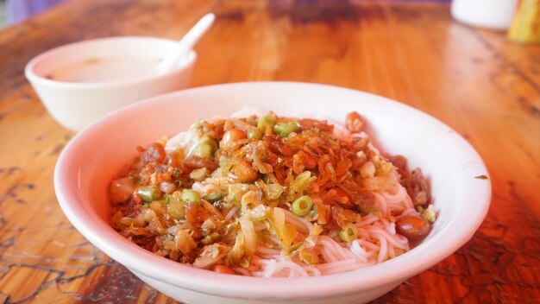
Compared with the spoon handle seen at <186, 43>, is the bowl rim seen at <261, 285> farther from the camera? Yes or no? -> no
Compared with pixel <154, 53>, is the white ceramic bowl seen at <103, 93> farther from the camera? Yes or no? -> no
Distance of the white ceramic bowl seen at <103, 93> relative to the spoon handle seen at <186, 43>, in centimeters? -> 9.0 cm
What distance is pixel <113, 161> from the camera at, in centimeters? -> 41.4 cm
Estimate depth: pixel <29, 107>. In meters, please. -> 0.578 m
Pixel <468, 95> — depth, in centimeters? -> 60.0 cm
